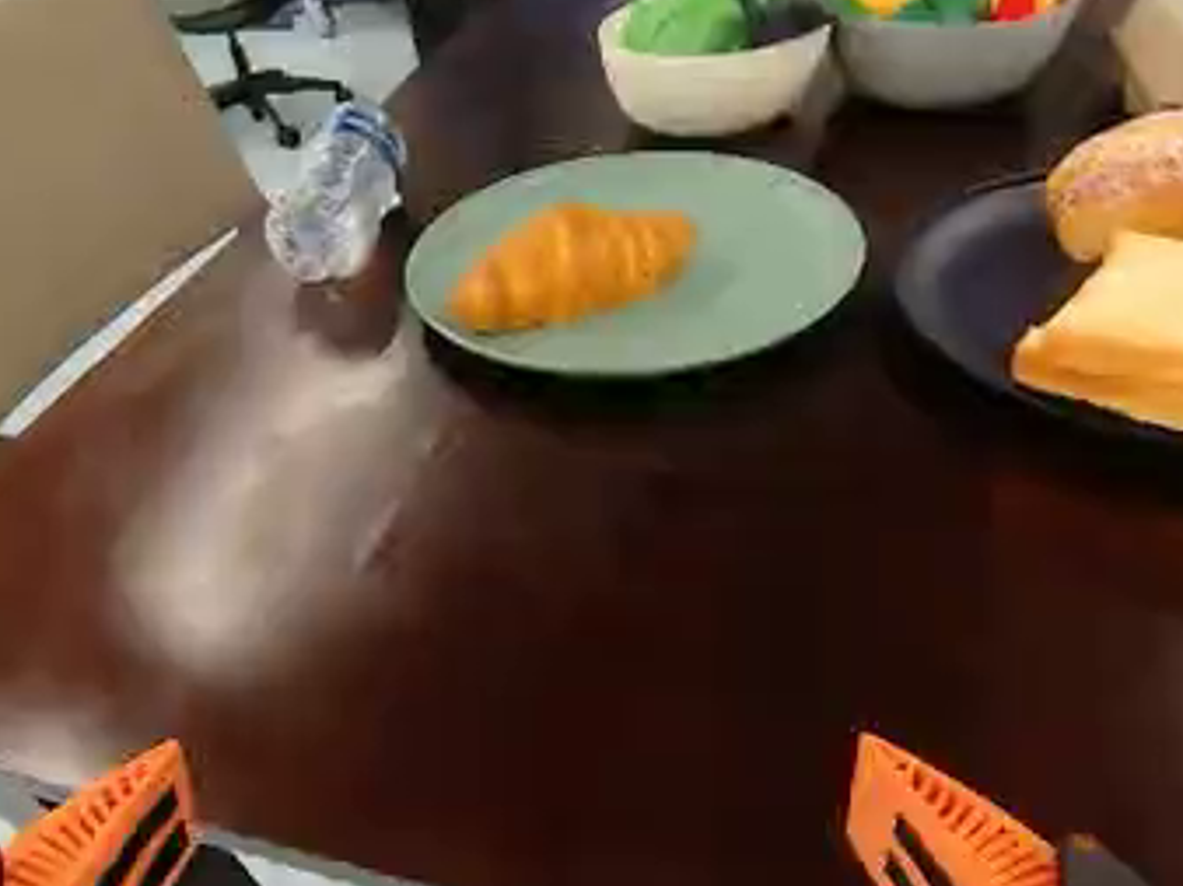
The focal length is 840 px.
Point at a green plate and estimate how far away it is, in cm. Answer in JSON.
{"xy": [761, 274], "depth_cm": 46.5}
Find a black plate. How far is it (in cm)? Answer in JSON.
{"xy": [964, 281], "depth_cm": 43.3}
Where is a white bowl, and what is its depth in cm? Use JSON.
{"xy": [719, 82], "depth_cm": 56.7}
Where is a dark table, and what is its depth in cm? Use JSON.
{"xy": [519, 635], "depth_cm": 31.6}
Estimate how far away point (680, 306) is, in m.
0.456
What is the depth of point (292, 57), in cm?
334.0
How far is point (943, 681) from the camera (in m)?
0.282
